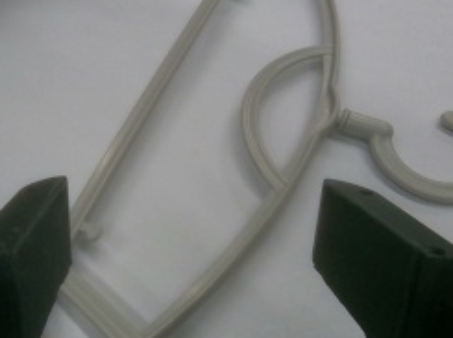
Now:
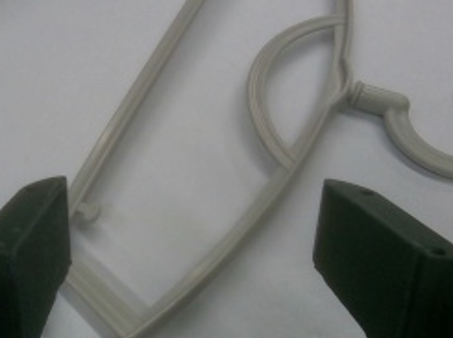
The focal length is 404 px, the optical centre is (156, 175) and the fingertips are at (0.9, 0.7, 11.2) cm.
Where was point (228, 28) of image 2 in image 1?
[223, 56]
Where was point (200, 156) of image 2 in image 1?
[197, 178]
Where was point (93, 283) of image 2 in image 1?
[95, 300]
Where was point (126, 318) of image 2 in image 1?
[127, 334]
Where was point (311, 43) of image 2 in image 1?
[301, 72]
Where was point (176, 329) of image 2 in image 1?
out of view
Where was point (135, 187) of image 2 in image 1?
[136, 207]
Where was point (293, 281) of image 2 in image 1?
[285, 298]
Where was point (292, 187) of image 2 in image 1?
[284, 208]
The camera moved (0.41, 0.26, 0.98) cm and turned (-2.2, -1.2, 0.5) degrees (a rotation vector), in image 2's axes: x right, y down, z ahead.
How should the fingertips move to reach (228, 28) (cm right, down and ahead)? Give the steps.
In image 1: (223, 56)
Lens distortion: small, but the parallax is too slight for a reliable depth
Depth ~ 26.0 cm
Right of the camera = (x - centre x) * depth / focal length = (228 - 156) * 26.0 / 404 = 4.6 cm
Down from the camera = (y - centre y) * depth / focal length = (28 - 175) * 26.0 / 404 = -9.5 cm
From the fingertips = (right, down, depth) - fingertips = (4.6, -9.5, 26.0) - (0.9, 0.7, 11.2) = (3.7, -10.2, 14.8) cm
Would the fingertips close on that exact spot? no
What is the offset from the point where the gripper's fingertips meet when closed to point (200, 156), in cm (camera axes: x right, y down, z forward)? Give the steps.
In image 1: (197, 178)
Lens distortion: small
Corrected for the turn = (197, 178) rotated by (2.2, 1.2, -0.5) degrees = (206, 162)
Shift in x = 206 - 200 = 6 px, too small to triangulate
Depth ~ 20.8 cm
Right of the camera = (x - centre x) * depth / focal length = (200 - 156) * 20.8 / 404 = 2.3 cm
Down from the camera = (y - centre y) * depth / focal length = (156 - 175) * 20.8 / 404 = -1.0 cm
From the fingertips = (right, down, depth) - fingertips = (2.3, -1.0, 20.8) - (0.9, 0.7, 11.2) = (1.4, -1.7, 9.6) cm
Would the fingertips close on that exact spot? no
